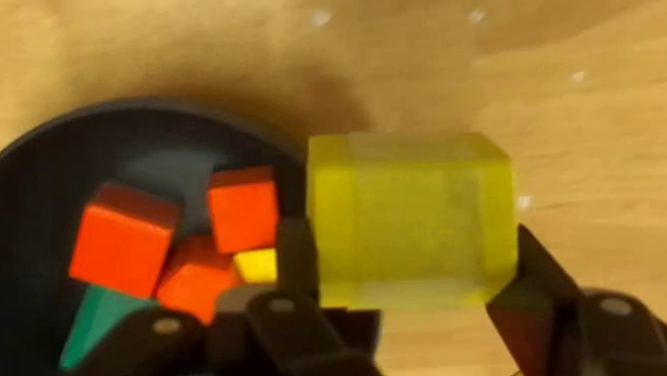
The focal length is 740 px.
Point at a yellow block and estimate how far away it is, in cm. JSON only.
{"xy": [410, 191], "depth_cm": 15.3}
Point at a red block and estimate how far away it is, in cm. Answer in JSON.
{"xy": [131, 218], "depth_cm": 31.4}
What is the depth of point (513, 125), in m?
0.319
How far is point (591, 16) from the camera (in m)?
0.299
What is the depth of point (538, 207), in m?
0.335
